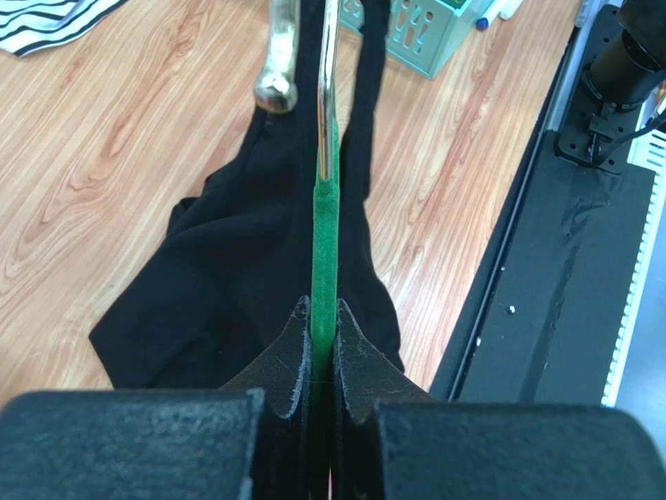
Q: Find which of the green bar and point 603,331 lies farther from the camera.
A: point 603,331
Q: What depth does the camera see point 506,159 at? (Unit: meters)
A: approximately 0.451 m
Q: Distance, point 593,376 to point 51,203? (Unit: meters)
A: approximately 0.511 m
